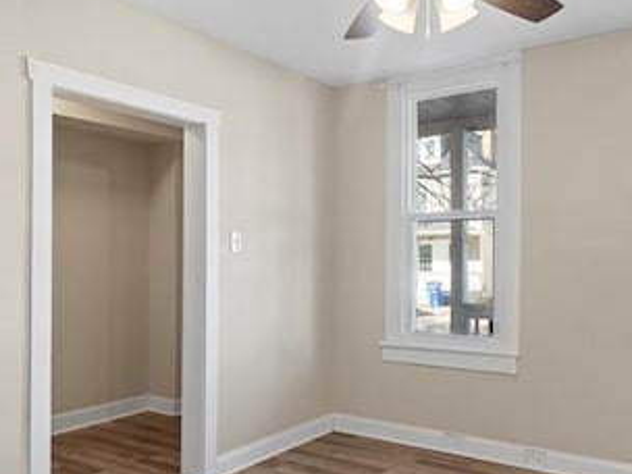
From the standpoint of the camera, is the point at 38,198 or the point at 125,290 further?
the point at 125,290

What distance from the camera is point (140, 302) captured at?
5.37 m

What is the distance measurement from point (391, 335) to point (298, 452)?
106 centimetres

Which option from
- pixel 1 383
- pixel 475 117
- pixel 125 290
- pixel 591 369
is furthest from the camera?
pixel 125 290

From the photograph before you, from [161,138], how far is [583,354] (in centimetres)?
372

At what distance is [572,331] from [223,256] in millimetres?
2207

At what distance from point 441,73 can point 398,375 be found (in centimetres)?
217

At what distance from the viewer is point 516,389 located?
3650 millimetres

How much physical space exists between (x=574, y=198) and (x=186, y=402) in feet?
8.83

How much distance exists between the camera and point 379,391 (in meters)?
4.27

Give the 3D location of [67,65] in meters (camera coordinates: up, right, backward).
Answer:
(0.79, -1.15, -2.86)

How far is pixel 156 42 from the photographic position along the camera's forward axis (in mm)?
3284

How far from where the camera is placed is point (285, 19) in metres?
3.33

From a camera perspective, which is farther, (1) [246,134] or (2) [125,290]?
(2) [125,290]

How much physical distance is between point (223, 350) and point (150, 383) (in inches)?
79.5

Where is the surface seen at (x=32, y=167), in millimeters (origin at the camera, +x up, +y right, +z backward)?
(298, -1245, -2683)

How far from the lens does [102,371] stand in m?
5.02

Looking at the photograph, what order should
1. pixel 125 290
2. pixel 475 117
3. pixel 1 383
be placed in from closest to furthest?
1. pixel 1 383
2. pixel 475 117
3. pixel 125 290

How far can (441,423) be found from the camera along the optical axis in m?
3.95

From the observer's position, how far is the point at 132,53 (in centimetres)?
316

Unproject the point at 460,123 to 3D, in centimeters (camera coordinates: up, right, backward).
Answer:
(78, 103, -410)

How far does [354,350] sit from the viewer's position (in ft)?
14.5
